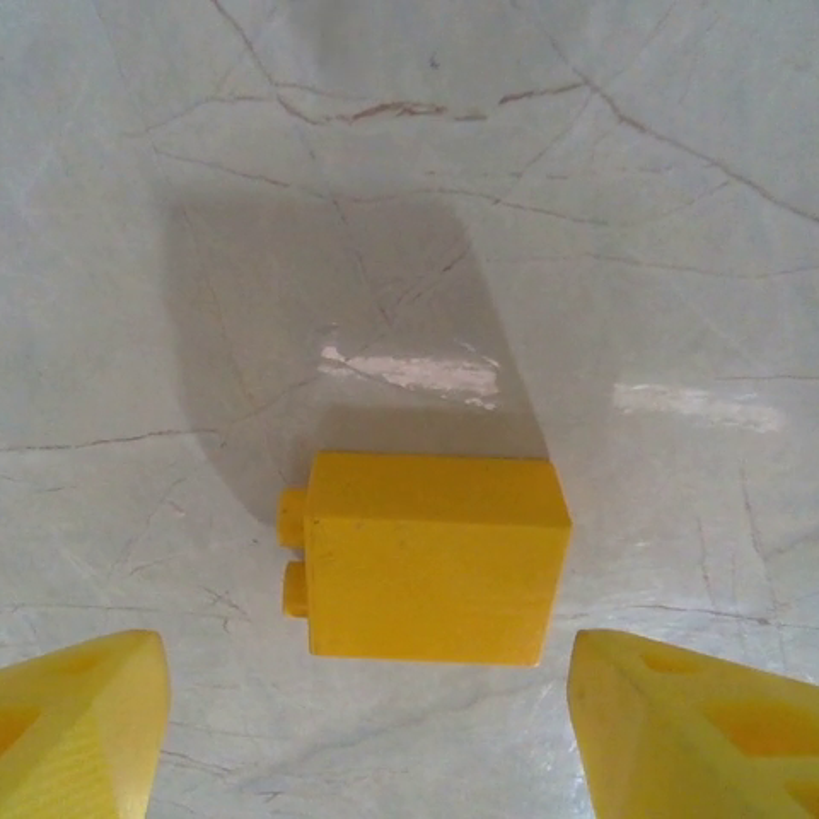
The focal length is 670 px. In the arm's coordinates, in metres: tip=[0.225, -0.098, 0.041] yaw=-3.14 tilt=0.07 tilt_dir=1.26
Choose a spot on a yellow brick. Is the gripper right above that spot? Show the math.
Yellow brick: at (432, 555)
Spot straight below the gripper: (368, 600)
Offset right in the picture ≈ 0.009 m
Offset up in the picture ≈ 0.010 m
Picture right, in the arm's axes = (cos(yaw), sin(yaw)) = (cos(-3.14), sin(-3.14)) = (-1.000, -0.002)
Picture up, in the arm's axes = (-sin(yaw), cos(yaw)) = (0.002, -1.000)
Move = offset right · picture right + offset up · picture up = 0.009 · (-1.000, -0.002) + 0.010 · (0.002, -1.000) = (-0.009, -0.010) m
Target = tip + move = (0.225, -0.098) + (-0.009, -0.010) = (0.216, -0.108) m
Distance to move = √((-0.009)² + (-0.010)²) = 0.013 m
Lined up (within 0.02 m)? 0.013 < 0.02, so yes
